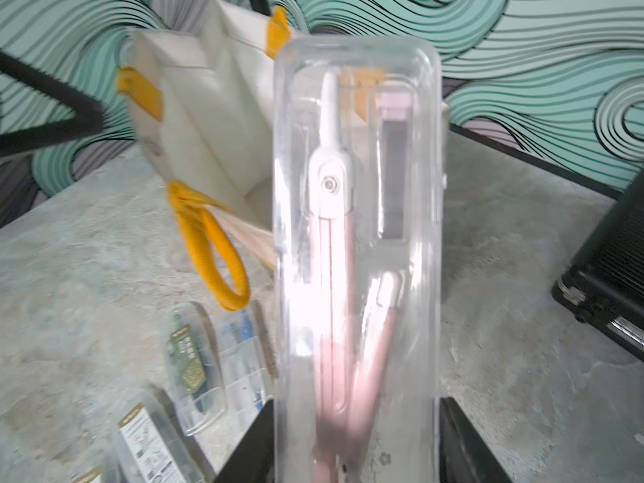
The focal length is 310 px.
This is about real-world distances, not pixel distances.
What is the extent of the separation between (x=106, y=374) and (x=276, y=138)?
395mm

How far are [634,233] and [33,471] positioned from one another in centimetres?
63.1

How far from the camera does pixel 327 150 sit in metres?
0.087

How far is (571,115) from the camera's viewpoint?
0.377 m

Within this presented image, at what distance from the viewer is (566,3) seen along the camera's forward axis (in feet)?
1.055

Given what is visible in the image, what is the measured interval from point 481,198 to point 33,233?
2.206ft

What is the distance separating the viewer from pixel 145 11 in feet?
1.921

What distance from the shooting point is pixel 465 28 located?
1.365 feet

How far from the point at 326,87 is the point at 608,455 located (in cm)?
35.8

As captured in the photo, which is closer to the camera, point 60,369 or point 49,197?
point 60,369

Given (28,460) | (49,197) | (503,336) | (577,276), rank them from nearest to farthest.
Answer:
(577,276), (503,336), (28,460), (49,197)

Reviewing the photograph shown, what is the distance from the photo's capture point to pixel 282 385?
8.8 centimetres

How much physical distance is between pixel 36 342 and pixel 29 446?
114 millimetres

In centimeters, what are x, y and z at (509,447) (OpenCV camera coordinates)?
(16.8, 17.2, 25.5)

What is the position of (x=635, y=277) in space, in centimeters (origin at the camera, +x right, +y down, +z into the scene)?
(28.9, 3.1, 25.1)

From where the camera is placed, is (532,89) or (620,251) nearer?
(620,251)

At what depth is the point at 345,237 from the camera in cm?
8.6

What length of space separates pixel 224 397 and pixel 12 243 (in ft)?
1.416

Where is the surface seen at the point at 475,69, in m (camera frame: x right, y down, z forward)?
(0.230, -0.238, 0.435)

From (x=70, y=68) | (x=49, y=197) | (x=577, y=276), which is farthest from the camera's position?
(x=49, y=197)

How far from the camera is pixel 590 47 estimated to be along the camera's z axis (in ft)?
1.072

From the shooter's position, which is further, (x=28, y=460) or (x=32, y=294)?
(x=32, y=294)

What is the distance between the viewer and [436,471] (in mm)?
93
